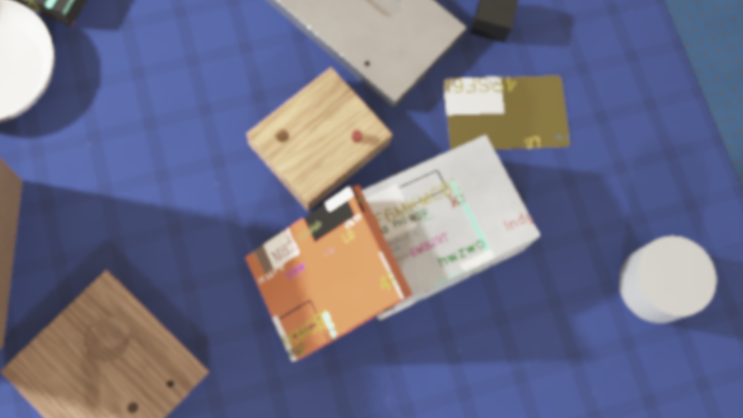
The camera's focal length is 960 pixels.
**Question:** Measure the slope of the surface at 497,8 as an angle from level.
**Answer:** 0 degrees

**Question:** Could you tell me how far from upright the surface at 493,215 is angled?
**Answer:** 90 degrees

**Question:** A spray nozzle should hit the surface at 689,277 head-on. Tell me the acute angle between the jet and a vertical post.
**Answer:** 0 degrees

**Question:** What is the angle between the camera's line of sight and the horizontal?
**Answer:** 76 degrees

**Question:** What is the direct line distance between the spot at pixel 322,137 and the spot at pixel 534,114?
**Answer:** 6 inches

